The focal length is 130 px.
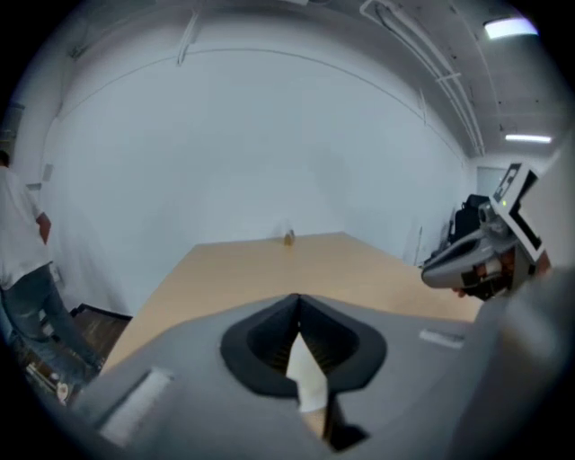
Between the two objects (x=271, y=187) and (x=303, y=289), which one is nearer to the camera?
(x=303, y=289)

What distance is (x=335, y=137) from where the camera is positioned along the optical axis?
773 mm

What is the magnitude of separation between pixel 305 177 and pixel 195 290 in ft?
2.491

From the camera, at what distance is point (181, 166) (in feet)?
1.858

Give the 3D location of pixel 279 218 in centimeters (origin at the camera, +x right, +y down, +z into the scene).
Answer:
(-6.8, -5.9, 79.8)

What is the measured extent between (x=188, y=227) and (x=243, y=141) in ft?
1.853

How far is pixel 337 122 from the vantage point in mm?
750

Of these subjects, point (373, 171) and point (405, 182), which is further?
point (405, 182)

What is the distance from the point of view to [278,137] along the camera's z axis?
681 millimetres

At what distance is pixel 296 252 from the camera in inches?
24.23

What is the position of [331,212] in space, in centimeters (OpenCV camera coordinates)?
(26.7, -10.9, 88.9)

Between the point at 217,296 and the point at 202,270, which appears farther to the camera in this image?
the point at 202,270

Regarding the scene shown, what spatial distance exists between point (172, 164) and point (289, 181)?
0.667 meters

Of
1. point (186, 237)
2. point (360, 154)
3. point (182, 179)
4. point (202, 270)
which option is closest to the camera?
point (202, 270)

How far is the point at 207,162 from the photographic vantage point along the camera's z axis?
607 mm

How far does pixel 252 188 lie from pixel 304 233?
16.40 inches

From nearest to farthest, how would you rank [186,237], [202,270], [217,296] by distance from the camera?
[217,296]
[202,270]
[186,237]

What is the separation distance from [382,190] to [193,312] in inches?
52.52

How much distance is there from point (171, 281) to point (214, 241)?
383mm

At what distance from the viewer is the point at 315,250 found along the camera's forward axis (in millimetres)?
640

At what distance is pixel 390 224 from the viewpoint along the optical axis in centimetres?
110.2

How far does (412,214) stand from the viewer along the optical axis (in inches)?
47.17

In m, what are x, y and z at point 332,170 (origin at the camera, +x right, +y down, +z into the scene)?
(0.269, -0.380, 0.820)
